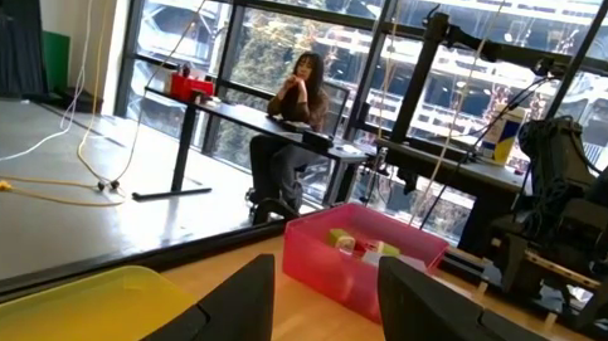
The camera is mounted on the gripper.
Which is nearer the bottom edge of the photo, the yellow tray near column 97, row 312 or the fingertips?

The yellow tray near column 97, row 312.

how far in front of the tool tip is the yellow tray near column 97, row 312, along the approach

0.183 metres.

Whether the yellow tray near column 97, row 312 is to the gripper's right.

No.

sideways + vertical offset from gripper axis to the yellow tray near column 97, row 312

0.165 metres to the left, 0.142 metres down.

